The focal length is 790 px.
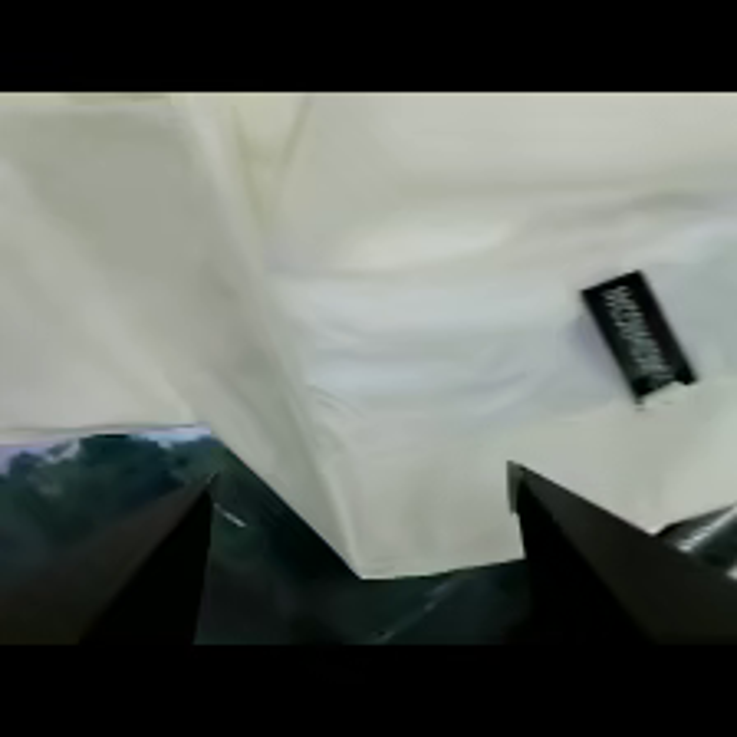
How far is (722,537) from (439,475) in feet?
0.364

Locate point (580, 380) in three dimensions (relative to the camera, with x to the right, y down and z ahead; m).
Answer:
(0.082, 0.000, 0.273)

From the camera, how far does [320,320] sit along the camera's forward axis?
0.257 m

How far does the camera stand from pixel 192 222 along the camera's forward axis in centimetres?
25.0

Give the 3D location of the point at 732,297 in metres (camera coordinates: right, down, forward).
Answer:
(0.131, -0.028, 0.267)

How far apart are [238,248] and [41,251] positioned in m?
0.062

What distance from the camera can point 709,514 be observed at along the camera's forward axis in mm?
291

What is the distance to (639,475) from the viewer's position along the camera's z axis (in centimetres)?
28.5

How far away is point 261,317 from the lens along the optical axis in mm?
256

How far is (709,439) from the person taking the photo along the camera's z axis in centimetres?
28.2

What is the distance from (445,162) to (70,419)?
0.147 meters

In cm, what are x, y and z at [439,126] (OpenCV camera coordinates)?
(2.9, -7.9, 24.4)

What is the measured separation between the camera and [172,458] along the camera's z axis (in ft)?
0.861

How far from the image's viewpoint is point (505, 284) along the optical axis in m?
0.262

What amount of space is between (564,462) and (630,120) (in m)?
0.117

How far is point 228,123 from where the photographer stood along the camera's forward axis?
0.242 meters

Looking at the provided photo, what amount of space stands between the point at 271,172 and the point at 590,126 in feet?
0.331

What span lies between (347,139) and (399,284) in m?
0.049
